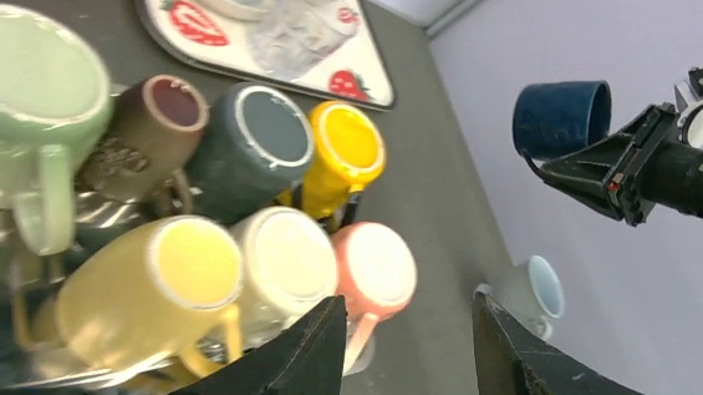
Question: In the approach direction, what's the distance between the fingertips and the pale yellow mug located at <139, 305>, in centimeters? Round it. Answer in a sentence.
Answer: The forward offset of the pale yellow mug located at <139, 305> from the gripper's fingertips along the gripper's axis is 6 centimeters.

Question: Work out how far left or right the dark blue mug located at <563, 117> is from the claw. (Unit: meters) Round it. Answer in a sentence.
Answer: Seen from the wrist camera, the dark blue mug located at <563, 117> is offset from the fingertips by 0.16 meters right.

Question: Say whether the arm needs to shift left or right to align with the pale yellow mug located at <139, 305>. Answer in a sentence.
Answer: Relative to the end effector, the pale yellow mug located at <139, 305> falls on the left.

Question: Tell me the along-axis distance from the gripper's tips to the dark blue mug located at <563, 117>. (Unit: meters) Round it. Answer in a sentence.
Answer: Along the tool axis, the dark blue mug located at <563, 117> sits beyond the tool tip by 0.34 meters.

